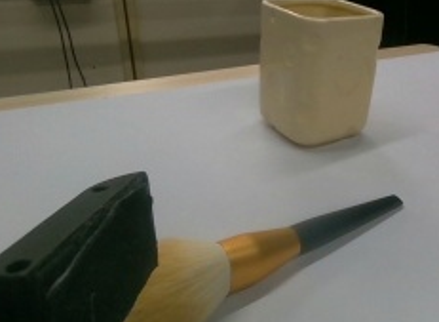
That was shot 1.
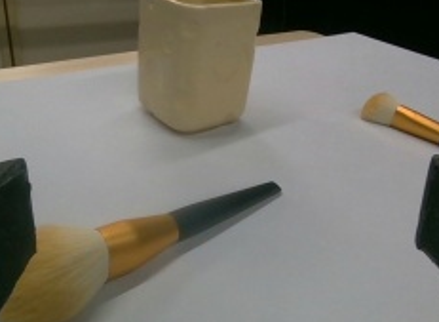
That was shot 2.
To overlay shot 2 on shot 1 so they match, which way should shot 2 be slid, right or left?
right
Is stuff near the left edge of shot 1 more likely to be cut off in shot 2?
yes
